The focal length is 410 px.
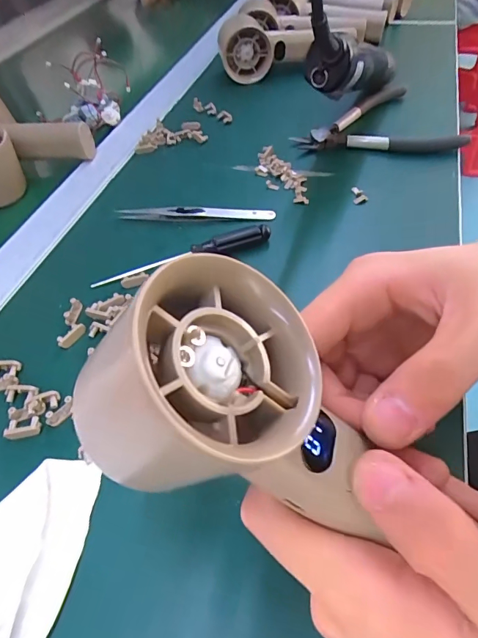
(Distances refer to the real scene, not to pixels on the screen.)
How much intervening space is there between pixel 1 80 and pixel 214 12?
513 mm

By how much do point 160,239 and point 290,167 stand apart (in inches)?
5.28

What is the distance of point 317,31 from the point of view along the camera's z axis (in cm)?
26.1

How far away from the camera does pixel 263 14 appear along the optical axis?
1.554ft

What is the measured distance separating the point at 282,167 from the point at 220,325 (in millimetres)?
277

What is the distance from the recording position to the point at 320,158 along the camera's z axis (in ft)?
1.226

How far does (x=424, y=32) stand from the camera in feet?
1.777

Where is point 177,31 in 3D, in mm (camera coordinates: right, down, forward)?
(-125, -585, 834)

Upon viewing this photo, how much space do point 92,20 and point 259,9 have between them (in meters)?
1.100

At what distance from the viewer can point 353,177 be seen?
1.150 feet

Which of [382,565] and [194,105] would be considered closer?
[382,565]

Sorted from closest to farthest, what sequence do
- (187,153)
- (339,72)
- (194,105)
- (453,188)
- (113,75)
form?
(339,72) → (453,188) → (187,153) → (194,105) → (113,75)

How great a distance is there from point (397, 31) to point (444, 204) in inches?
13.55

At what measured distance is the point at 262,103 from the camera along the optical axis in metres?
0.449

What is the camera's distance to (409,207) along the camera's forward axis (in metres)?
0.345

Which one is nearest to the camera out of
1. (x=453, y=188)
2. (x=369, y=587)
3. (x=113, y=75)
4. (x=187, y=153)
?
(x=369, y=587)

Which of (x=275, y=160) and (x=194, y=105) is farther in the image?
(x=194, y=105)

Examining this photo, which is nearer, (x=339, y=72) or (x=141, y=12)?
(x=339, y=72)

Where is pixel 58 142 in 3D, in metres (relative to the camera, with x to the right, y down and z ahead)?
(-0.168, -0.163, 0.379)

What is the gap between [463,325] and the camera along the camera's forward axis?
0.459 ft

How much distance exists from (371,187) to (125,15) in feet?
4.118

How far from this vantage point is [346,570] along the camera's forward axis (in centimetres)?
11.9

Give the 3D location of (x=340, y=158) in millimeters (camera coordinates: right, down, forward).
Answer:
(92, -144, 369)
